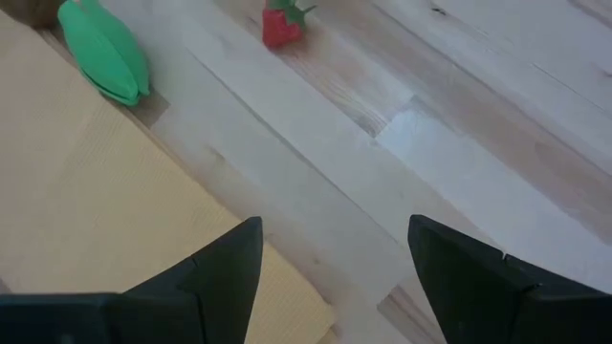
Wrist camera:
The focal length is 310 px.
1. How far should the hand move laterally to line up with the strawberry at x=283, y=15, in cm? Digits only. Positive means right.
-2.8
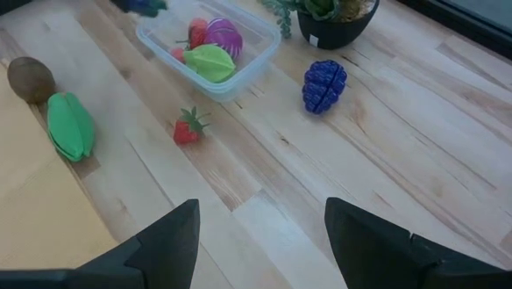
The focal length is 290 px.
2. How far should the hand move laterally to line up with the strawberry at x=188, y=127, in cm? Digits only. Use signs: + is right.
-6.5
